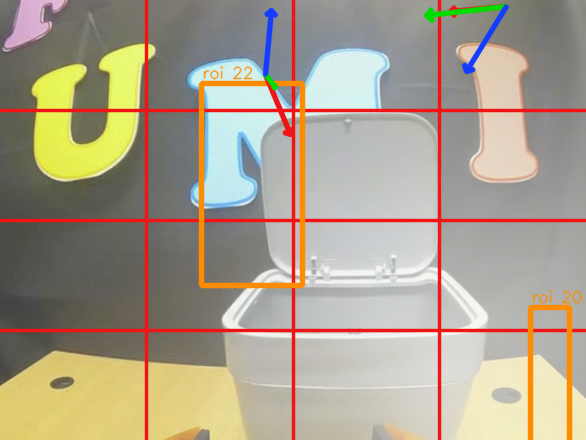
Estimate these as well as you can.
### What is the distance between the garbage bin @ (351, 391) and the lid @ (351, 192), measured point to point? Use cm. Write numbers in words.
Twenty-three centimetres

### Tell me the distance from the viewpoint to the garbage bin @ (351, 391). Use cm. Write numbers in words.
Twenty-four centimetres

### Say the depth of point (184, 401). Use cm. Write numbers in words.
Fifty-four centimetres

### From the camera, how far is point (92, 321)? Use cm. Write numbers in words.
Sixty-nine centimetres

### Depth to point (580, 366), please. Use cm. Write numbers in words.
Fifty-seven centimetres

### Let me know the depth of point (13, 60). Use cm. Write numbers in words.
Sixty-six centimetres

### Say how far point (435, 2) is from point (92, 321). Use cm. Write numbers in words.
Ninety-nine centimetres

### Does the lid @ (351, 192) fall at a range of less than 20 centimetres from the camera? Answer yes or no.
No

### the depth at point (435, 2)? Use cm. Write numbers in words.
Fifty-seven centimetres

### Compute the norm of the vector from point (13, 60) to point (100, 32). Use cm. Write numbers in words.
Twenty-seven centimetres

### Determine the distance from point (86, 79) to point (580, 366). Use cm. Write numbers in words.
One hundred twenty-two centimetres

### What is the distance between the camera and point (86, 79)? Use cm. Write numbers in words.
Sixty-five centimetres

